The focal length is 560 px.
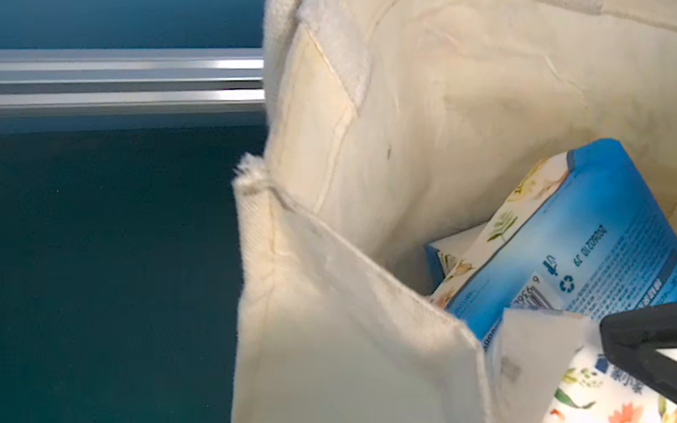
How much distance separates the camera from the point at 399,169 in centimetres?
27.6

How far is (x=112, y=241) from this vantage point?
48.9 cm

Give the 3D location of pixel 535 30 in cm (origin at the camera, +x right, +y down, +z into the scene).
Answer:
(8.9, -7.4, 25.8)

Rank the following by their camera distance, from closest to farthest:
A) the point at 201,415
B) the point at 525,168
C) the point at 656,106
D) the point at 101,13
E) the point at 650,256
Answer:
the point at 650,256 → the point at 656,106 → the point at 525,168 → the point at 201,415 → the point at 101,13

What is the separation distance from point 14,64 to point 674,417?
47.5 centimetres

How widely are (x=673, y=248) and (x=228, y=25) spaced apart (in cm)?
37.8

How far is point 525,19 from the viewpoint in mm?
257

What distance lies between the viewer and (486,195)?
331 millimetres

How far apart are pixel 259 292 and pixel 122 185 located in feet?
1.284

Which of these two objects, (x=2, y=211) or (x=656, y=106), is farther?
(x=2, y=211)

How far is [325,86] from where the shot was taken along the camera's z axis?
19.4cm

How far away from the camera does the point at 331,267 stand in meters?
0.142

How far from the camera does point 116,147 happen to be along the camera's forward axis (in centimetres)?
53.8

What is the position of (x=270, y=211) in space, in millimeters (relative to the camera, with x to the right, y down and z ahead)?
(-15, 1, 147)

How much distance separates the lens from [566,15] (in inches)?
9.77

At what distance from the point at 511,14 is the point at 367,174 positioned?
9.6 centimetres

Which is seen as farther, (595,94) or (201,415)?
(201,415)

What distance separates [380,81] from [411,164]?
58 mm

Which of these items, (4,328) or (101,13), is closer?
(4,328)

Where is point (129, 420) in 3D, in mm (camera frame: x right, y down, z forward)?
(-139, 136, 407)

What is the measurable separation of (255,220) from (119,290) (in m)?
0.349

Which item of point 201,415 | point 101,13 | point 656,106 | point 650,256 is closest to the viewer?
point 650,256

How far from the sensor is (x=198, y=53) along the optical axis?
477 millimetres
